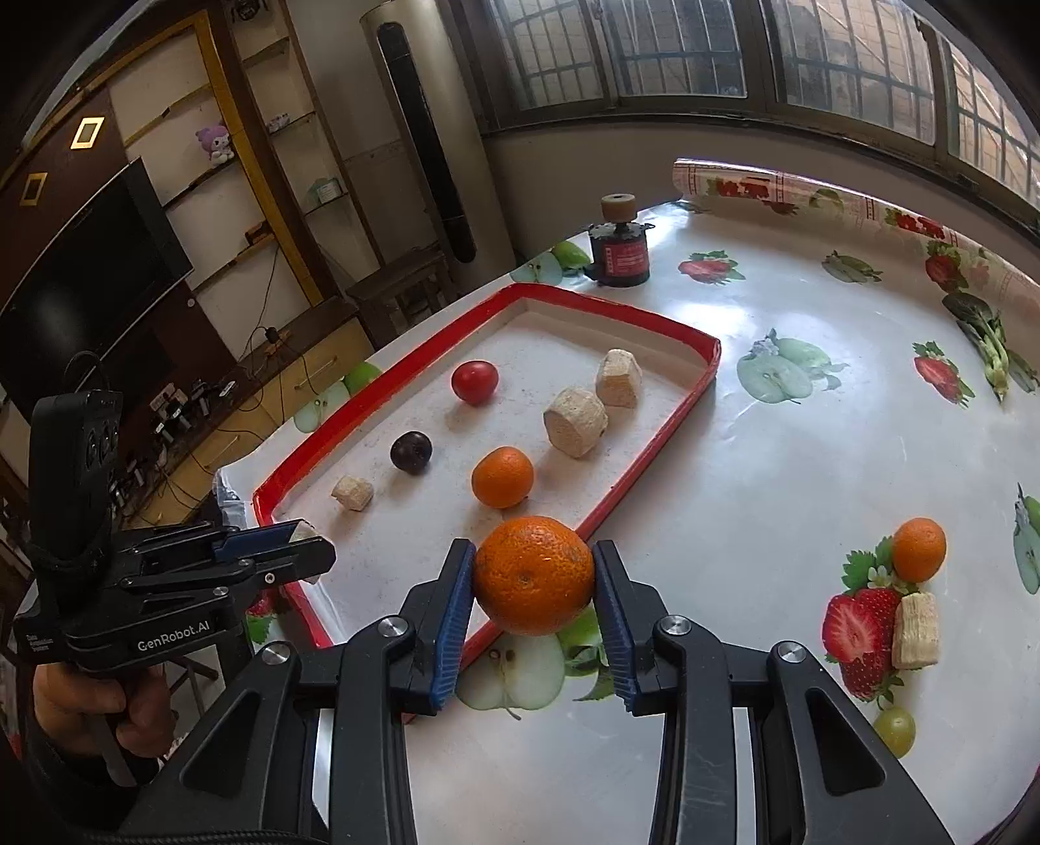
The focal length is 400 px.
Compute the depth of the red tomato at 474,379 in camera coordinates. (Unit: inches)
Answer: 10.9 in from the camera.
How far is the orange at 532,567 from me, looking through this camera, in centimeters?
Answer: Close to 10.3 cm.
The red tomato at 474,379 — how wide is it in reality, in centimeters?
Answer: 3.3 cm
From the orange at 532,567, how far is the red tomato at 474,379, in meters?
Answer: About 0.195 m apart.
